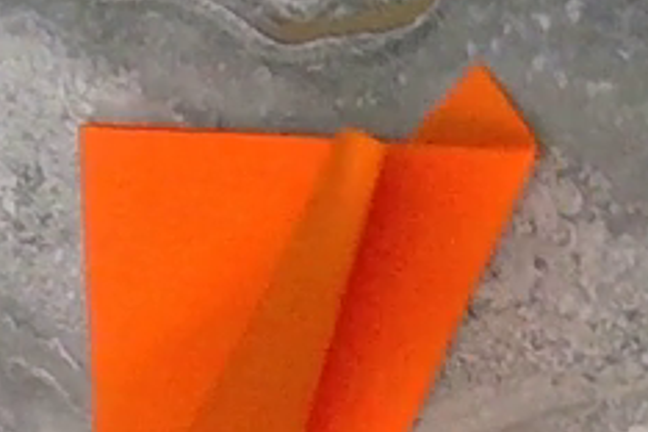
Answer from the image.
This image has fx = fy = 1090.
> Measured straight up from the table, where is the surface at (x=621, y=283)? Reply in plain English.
It's 0.0 centimetres up.
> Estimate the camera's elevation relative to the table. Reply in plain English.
The camera is at 12.8 centimetres.
